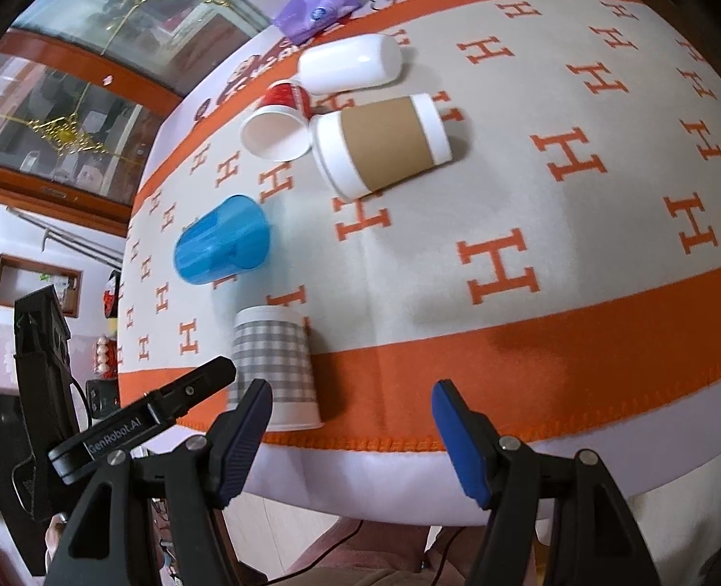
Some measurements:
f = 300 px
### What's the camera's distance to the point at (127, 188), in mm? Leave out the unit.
1065

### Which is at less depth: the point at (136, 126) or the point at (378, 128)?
point at (378, 128)

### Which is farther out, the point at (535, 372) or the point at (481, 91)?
point at (481, 91)

